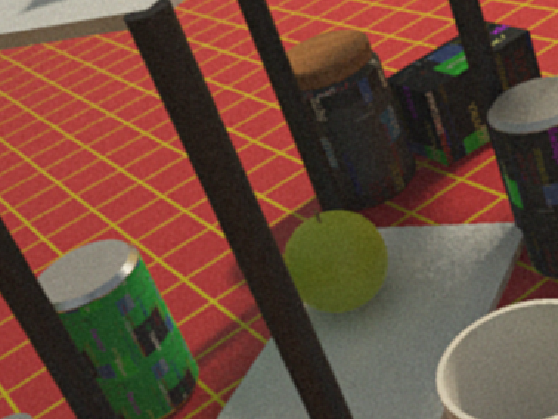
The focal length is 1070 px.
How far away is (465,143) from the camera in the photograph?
34.46 inches

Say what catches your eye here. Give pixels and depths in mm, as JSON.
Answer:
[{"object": "jar", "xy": [355, 115], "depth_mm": 820}]

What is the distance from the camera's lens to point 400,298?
731mm

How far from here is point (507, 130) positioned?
0.641m

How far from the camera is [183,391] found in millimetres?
728

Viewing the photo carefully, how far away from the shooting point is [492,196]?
31.94 inches

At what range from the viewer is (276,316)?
475 millimetres

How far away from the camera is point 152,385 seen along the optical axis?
0.711 m

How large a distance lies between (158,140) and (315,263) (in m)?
0.475

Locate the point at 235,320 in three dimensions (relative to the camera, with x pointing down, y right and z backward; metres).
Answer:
(0.082, -0.032, -0.797)

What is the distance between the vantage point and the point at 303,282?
714 mm

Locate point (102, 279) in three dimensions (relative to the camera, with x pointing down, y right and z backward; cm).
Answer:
(4.4, -11.0, -68.5)
